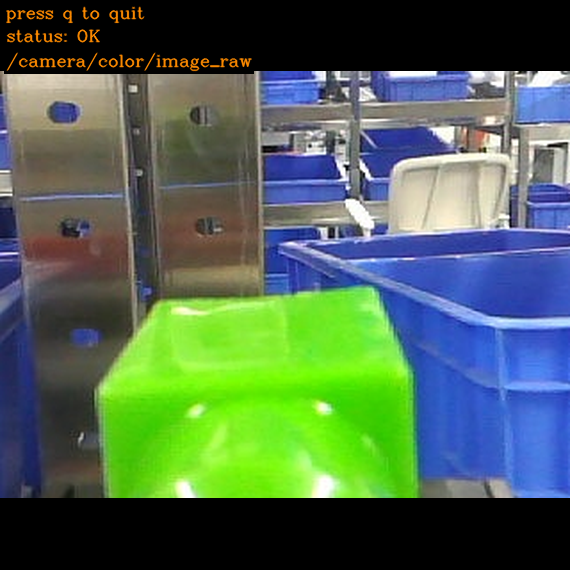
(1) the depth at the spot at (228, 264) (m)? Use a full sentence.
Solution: The spot at (228, 264) sits 0.37 meters from the camera.
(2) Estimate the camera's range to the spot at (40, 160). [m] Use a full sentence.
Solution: The spot at (40, 160) is at a depth of 0.35 meters.
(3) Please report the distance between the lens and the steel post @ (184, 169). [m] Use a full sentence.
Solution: From the lens, the steel post @ (184, 169) is about 0.36 meters away.
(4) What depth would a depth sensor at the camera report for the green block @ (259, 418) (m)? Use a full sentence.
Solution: The green block @ (259, 418) sits 0.09 meters from the camera.
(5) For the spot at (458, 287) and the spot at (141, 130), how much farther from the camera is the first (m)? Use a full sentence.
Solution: The spot at (458, 287) is farther from the camera than the spot at (141, 130) by 0.54 meters.
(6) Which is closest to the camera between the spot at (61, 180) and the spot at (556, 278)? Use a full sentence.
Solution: Between the spot at (61, 180) and the spot at (556, 278), the one that comes first in depth is the spot at (61, 180).
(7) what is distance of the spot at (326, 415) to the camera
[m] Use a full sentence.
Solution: The spot at (326, 415) sits 0.09 meters from the camera.
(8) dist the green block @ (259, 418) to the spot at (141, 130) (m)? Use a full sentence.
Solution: The distance of the green block @ (259, 418) from the spot at (141, 130) is about 0.29 meters.
